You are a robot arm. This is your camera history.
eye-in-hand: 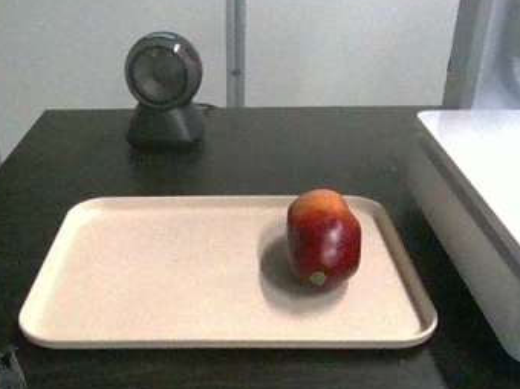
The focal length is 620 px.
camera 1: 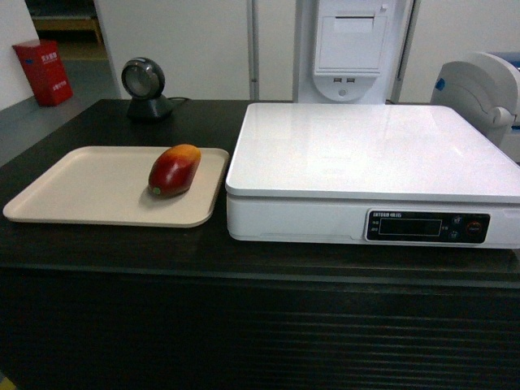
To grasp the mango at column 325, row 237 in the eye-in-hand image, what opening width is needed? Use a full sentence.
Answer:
Side to side, the width of the mango at column 325, row 237 in the eye-in-hand image is about 57 mm.
